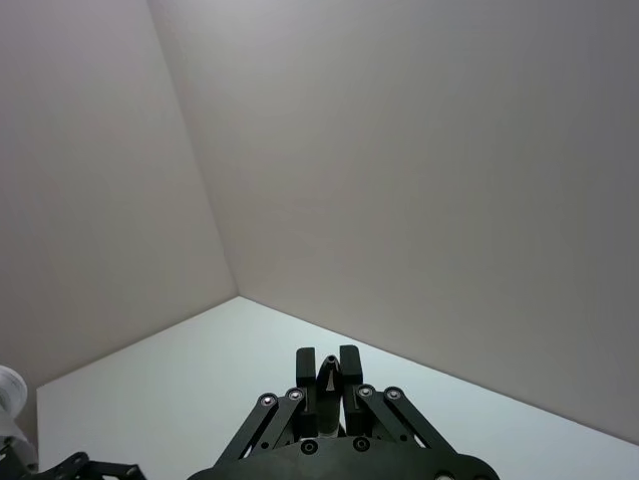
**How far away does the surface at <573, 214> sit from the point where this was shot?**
~0.359 meters.

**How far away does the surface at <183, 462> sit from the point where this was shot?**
~0.518 meters.

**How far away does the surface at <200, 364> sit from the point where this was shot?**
~0.752 meters.

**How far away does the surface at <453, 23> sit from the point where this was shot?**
~0.382 meters.

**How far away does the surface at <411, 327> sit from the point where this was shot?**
~0.591 meters.

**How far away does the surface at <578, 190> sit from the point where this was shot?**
~0.349 meters.

